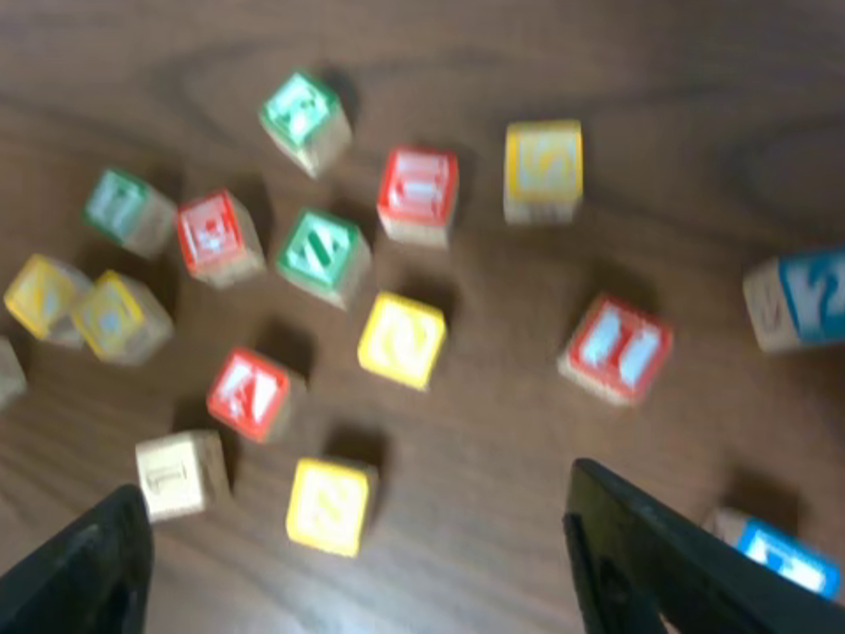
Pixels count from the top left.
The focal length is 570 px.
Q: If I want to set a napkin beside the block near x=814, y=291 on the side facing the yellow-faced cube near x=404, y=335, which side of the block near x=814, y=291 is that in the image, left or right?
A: left
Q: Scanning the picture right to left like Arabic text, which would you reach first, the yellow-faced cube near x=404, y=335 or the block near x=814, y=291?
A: the block
